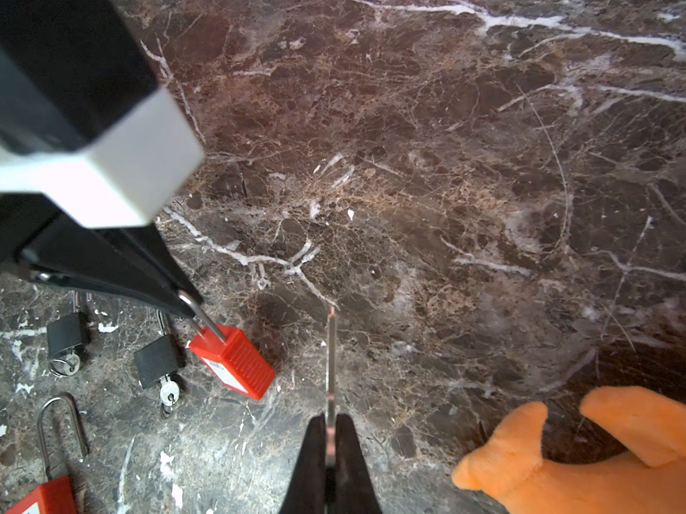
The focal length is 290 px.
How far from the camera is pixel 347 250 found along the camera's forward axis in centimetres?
22.7

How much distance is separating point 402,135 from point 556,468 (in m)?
0.223

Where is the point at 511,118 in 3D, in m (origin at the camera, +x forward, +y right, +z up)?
(0.232, 0.128, 0.099)

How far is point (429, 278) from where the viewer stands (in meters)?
0.212

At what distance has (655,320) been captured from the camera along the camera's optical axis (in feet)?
0.609

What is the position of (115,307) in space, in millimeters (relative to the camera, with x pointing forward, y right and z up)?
(248, -205, -42)

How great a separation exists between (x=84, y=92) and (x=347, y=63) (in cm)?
25.8

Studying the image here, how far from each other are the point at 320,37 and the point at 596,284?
11.65 inches

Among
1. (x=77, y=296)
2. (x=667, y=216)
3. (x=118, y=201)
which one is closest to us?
(x=118, y=201)

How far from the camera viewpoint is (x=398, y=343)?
204mm

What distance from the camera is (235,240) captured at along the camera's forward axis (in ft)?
0.804

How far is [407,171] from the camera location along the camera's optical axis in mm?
235

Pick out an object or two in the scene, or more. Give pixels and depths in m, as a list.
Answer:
- black padlock [157, 360]: 0.218 m

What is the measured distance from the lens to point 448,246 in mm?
216

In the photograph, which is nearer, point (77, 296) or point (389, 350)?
point (389, 350)

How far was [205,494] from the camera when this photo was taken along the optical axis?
0.199 m

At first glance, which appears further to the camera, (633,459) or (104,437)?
(104,437)

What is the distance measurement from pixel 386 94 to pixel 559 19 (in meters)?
0.143
